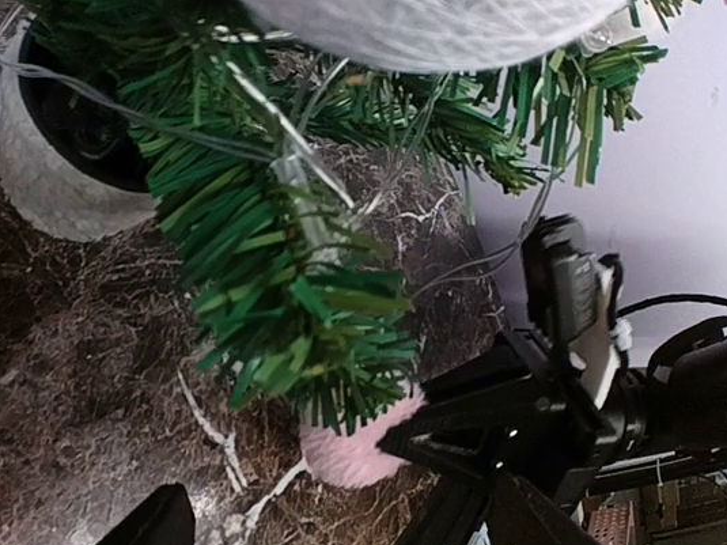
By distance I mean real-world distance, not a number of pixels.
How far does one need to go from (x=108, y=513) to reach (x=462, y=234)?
497mm

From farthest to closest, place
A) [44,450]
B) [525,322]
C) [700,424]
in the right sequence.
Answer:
[525,322] → [700,424] → [44,450]

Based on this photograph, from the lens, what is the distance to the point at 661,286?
22.41 inches

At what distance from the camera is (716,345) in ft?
0.645

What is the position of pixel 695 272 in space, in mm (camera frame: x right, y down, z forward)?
(465, 3, 540)

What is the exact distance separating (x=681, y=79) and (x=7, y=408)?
2.428 feet

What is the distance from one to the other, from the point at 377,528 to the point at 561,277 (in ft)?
0.697

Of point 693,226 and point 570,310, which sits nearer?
point 570,310

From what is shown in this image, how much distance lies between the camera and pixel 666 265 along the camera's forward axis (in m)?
0.560

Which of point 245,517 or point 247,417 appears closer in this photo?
point 245,517

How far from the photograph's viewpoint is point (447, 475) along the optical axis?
220mm

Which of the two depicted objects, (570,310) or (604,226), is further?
(604,226)

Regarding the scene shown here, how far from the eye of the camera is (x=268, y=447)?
0.785 feet

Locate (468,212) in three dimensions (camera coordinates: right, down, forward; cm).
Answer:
(14.2, -8.0, 61.9)

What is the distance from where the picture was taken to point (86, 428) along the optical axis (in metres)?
0.164

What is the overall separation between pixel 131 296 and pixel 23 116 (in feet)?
0.342

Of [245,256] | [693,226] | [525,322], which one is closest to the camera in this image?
[245,256]

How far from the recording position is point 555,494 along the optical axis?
0.193 metres

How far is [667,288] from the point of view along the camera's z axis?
0.564m

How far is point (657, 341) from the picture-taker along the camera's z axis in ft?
1.961

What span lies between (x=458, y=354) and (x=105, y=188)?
390 millimetres

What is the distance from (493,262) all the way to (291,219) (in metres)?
0.643

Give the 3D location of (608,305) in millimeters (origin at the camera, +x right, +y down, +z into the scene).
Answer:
(112, 15, 193)
